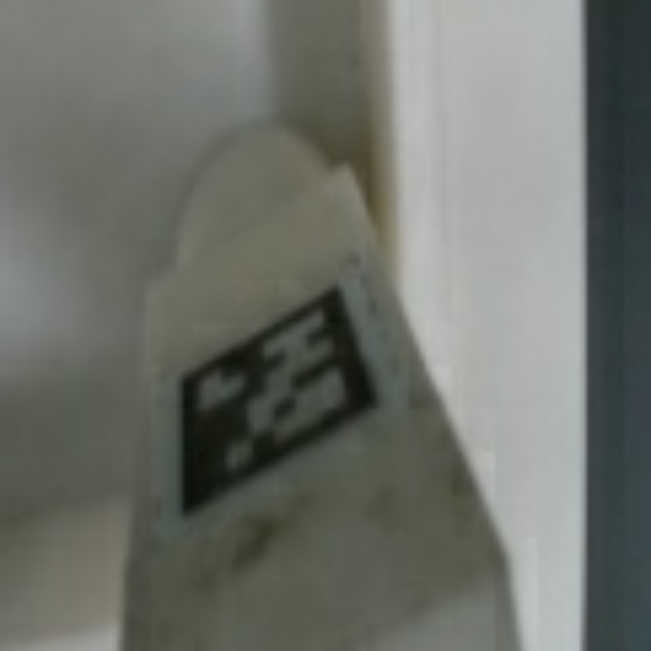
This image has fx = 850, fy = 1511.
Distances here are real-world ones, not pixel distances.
What's the as-the-crow-flies distance from point x=416, y=605 to point x=61, y=255? Tell me briefly.
Close to 87 mm.
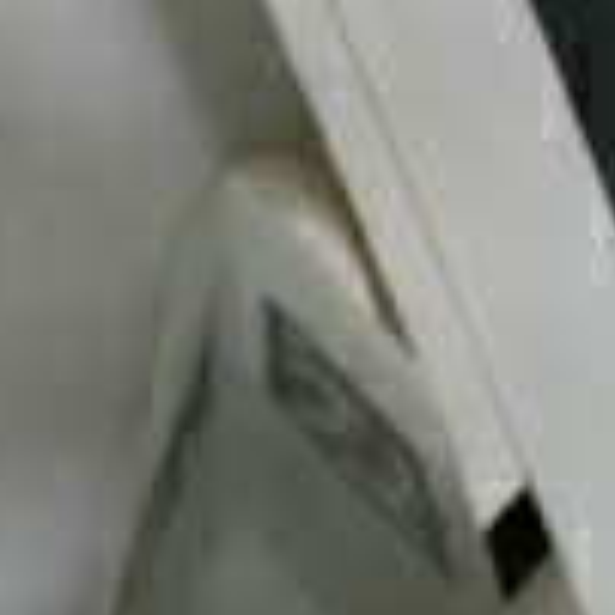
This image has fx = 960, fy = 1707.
What's the as-the-crow-flies distance from point x=295, y=551 to point x=179, y=197? Tell me briefly.
Close to 78 mm.
